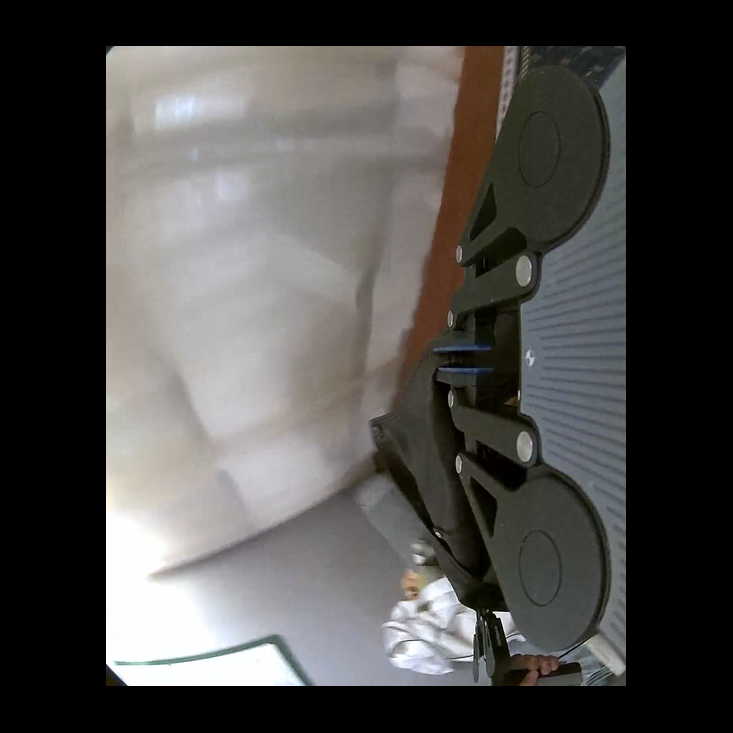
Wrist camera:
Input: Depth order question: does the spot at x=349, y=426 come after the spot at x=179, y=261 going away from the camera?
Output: yes
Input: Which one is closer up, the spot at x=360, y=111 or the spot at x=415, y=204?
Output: the spot at x=360, y=111
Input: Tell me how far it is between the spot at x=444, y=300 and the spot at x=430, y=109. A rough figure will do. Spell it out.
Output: fourteen inches
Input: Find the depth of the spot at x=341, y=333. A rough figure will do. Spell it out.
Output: twenty inches
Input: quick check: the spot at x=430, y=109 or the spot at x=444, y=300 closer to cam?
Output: the spot at x=430, y=109
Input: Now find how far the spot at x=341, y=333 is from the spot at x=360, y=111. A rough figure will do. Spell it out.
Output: fourteen inches
